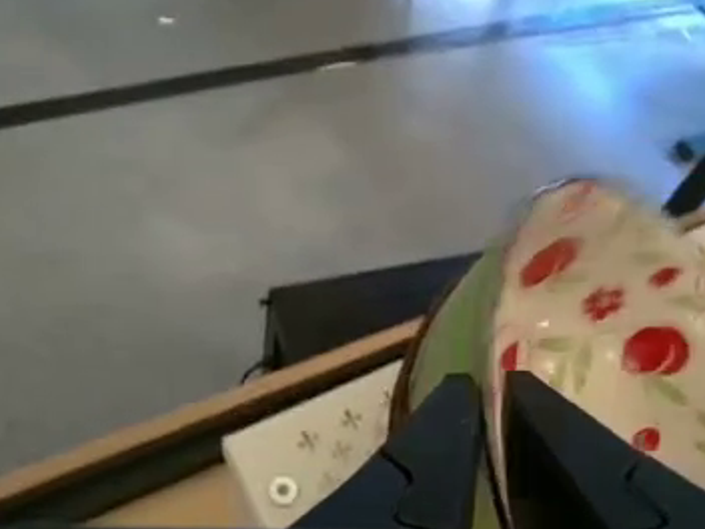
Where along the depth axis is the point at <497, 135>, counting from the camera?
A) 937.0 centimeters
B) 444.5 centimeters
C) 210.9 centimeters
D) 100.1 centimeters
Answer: C
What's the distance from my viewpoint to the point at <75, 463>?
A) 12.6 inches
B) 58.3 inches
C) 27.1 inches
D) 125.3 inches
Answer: A
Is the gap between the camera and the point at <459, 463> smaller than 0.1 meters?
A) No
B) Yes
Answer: B
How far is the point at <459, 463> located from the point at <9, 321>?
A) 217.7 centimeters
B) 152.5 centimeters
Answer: B
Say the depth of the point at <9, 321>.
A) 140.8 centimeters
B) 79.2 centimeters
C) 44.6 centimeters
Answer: A
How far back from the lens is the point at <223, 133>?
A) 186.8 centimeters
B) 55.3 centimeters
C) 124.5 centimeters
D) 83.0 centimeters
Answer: A
